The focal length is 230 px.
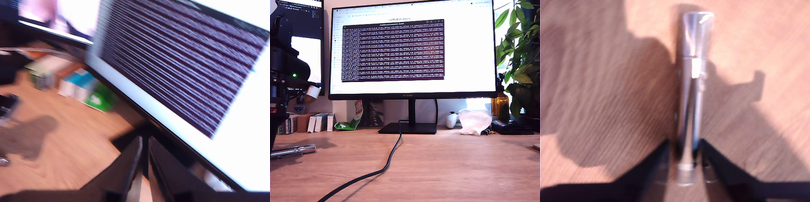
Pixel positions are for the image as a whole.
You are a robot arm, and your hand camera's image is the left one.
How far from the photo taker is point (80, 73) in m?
0.730

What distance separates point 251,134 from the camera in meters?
0.368

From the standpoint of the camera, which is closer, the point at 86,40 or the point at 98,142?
the point at 98,142

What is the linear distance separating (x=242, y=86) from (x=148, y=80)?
0.194 meters

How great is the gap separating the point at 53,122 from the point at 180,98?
35.0 cm

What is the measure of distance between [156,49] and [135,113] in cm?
28.5

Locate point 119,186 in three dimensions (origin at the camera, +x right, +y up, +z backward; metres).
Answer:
(-0.005, -0.029, -0.081)

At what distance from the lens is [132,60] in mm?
518

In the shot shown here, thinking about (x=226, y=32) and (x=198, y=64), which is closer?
(x=226, y=32)

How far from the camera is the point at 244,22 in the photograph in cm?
34.2

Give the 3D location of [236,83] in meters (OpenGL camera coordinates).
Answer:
(0.160, 0.027, -0.368)

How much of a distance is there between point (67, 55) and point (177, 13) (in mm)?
502

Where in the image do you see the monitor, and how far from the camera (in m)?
(189, 68), 0.420 m

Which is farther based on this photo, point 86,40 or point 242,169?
point 86,40

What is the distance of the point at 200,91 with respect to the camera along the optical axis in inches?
16.33

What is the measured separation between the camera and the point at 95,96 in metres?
0.709

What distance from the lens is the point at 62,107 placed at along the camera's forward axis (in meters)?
0.673

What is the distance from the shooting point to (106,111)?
69.3 centimetres
